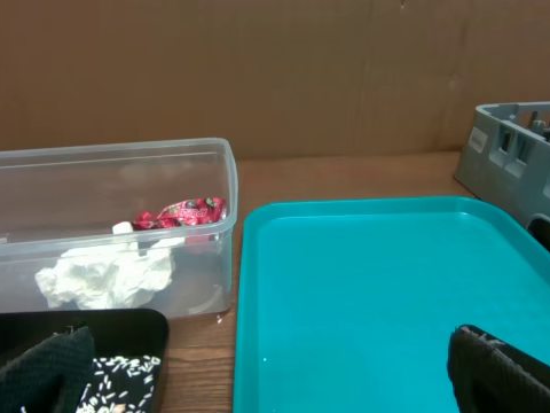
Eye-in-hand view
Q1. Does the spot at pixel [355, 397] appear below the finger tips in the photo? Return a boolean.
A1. true

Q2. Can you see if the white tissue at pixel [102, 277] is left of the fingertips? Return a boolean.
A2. true

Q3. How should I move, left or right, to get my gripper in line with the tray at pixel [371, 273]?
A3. right

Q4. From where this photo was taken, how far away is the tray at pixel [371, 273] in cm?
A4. 36.5 centimetres

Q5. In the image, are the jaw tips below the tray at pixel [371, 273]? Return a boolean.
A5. true

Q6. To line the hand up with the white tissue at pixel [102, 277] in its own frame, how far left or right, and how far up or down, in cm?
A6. left 12.8 centimetres and down 9.7 centimetres

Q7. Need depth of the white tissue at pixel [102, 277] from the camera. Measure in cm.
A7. 27.9 centimetres

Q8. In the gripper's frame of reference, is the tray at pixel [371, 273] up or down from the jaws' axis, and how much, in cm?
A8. down 14.6 centimetres

